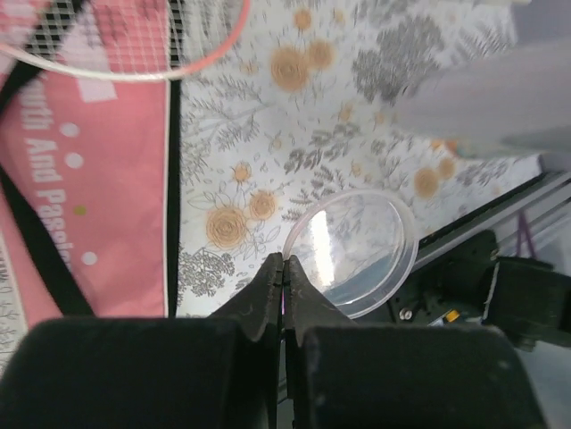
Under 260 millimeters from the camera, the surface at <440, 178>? Nope
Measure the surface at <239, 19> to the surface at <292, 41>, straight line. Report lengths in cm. Around 6.4 centimeters
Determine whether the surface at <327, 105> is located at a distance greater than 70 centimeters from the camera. Nope
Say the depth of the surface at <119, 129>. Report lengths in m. Around 0.281 meters
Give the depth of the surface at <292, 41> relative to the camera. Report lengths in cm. Around 35.4 centimeters
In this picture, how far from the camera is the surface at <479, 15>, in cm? Around 46.3 centimeters
